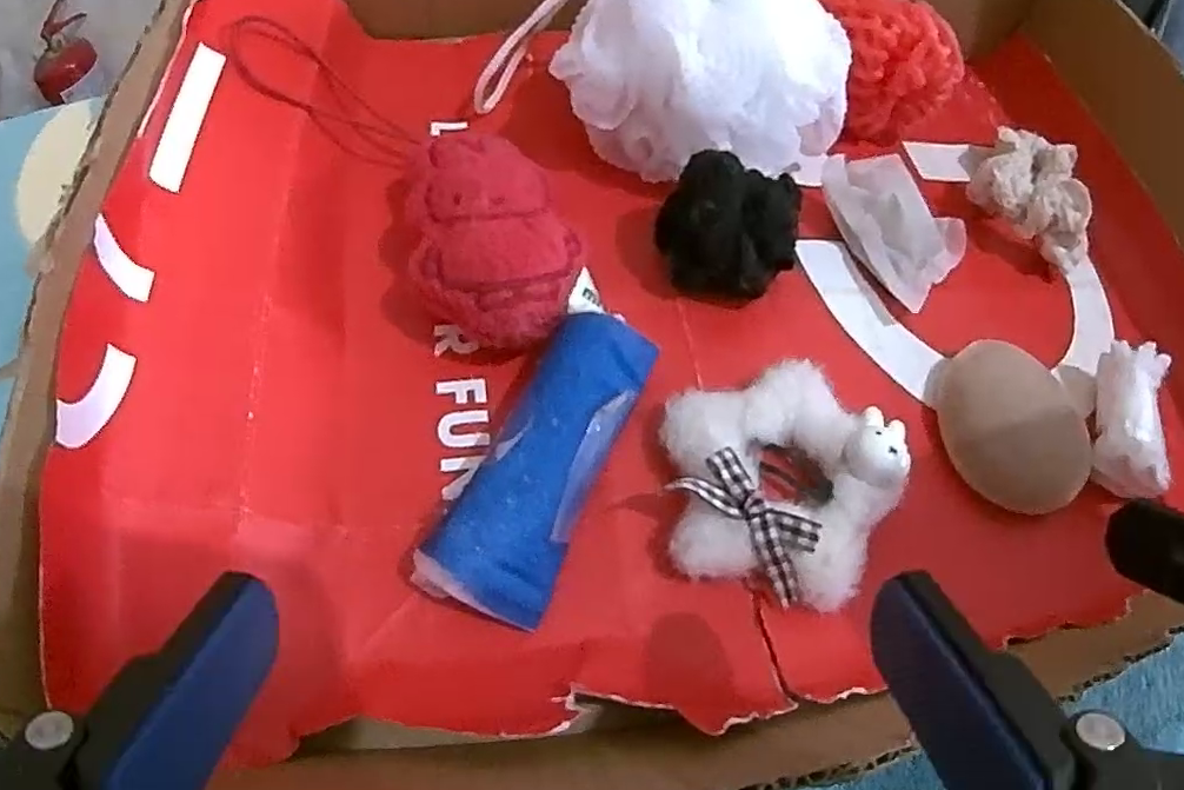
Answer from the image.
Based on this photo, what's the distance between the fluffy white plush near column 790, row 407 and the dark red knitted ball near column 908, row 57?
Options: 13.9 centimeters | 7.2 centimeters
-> 13.9 centimeters
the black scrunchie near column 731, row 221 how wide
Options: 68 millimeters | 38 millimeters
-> 38 millimeters
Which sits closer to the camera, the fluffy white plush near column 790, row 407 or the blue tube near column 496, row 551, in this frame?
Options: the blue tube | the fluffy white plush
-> the blue tube
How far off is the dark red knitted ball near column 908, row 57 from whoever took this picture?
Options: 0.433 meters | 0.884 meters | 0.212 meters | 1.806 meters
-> 0.212 meters
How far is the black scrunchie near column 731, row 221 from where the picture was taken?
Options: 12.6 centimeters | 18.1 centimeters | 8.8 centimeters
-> 18.1 centimeters
